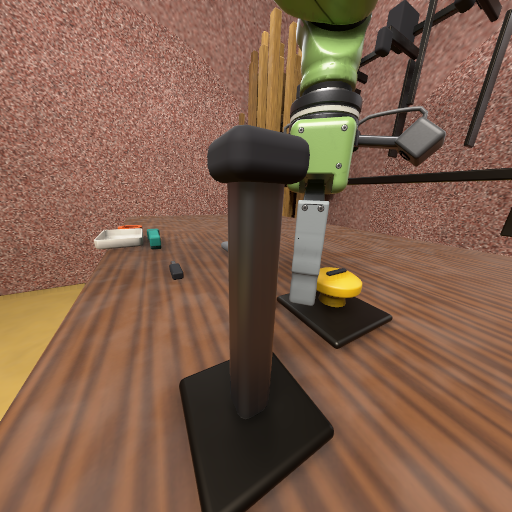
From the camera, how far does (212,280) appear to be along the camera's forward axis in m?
0.28

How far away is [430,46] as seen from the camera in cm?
130.4

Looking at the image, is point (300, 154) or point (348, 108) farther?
point (348, 108)

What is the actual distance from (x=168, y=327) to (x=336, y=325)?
16.1 centimetres

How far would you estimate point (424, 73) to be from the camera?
1.35 meters

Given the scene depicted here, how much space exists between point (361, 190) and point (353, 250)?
1691mm

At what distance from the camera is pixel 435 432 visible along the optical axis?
107 mm

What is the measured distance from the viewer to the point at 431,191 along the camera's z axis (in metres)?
1.39

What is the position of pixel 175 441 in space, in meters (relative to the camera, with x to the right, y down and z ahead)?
(-0.042, 0.097, 0.099)

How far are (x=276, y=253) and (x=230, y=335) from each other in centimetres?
4.9

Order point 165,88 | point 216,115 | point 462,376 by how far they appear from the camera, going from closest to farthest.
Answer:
point 462,376
point 165,88
point 216,115

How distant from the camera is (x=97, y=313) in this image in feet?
0.66

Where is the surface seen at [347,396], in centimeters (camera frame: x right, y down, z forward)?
(6.0, 9.2, 12.4)

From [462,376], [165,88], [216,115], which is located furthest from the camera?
[216,115]

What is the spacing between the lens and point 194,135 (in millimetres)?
1928

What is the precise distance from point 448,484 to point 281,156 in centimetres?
16.1

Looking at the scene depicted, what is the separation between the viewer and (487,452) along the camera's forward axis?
9.9 centimetres

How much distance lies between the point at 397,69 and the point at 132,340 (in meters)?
2.35

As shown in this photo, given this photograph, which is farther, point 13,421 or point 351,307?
point 351,307

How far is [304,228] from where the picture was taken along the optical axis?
0.15 m

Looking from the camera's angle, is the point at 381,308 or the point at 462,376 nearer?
the point at 462,376

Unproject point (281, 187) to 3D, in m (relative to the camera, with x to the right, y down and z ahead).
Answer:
(0.010, -0.026, 0.071)

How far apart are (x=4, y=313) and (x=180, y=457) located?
7.201 ft
